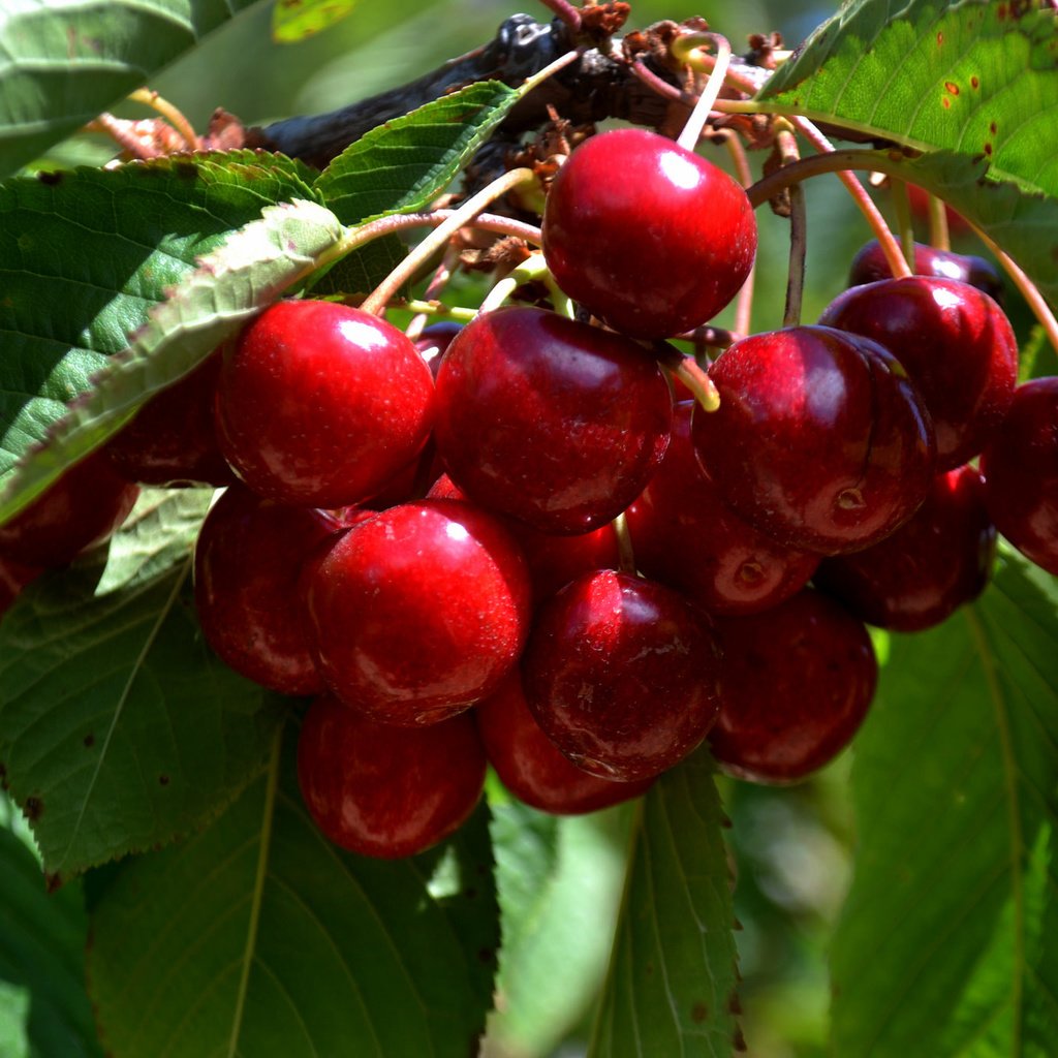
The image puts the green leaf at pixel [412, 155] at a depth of 21 cm.
